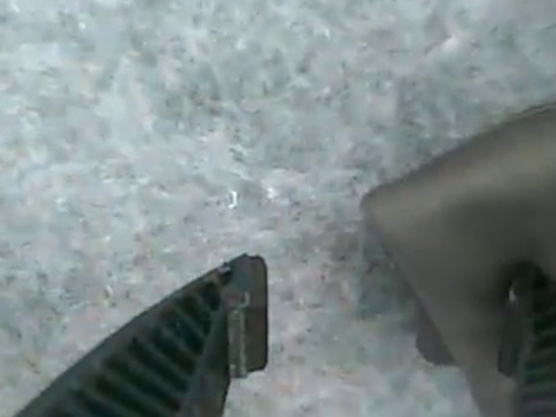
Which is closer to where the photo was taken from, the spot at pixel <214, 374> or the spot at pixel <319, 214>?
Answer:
The spot at pixel <214, 374>.
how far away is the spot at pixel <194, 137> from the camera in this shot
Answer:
136 millimetres.
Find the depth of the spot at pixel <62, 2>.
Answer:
126 millimetres.
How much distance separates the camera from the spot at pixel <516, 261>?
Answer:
127 millimetres.
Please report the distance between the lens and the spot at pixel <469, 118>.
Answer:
132 millimetres.
